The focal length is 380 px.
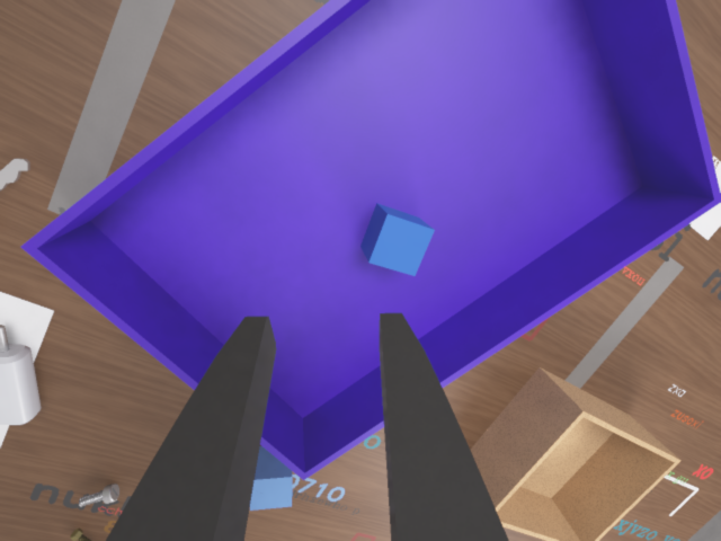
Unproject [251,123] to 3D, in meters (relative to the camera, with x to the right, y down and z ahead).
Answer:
(-0.056, -0.076, 0.197)

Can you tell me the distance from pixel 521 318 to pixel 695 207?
0.110 m

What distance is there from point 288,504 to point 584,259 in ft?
0.829

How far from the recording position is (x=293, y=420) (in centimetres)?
25.8

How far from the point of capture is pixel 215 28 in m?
0.182

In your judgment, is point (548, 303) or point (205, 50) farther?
point (548, 303)

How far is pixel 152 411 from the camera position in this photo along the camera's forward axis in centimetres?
25.3

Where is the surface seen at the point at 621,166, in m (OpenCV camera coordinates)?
(0.164, -0.066, 0.240)

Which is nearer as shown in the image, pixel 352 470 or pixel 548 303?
pixel 548 303

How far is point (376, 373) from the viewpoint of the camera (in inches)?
10.29

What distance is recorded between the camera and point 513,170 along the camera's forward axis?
0.753 feet

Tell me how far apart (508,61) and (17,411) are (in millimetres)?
338

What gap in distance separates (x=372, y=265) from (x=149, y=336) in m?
0.126

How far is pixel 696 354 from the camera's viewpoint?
32.0cm

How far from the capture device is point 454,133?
216 millimetres

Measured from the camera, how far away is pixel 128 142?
0.193m

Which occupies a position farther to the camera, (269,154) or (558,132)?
(558,132)
